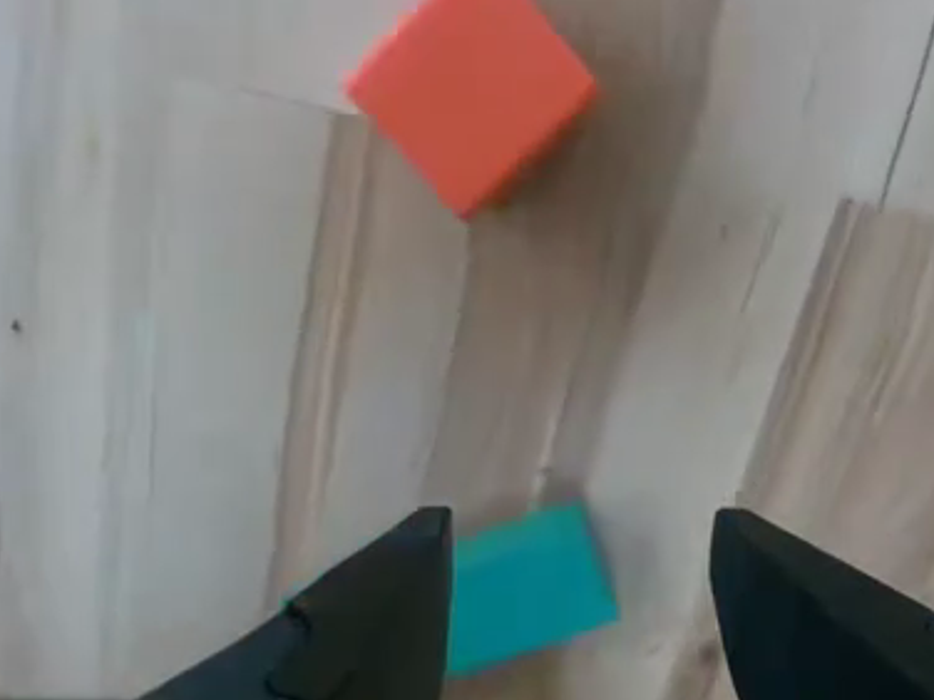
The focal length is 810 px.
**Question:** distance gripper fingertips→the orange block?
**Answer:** 2.8 inches

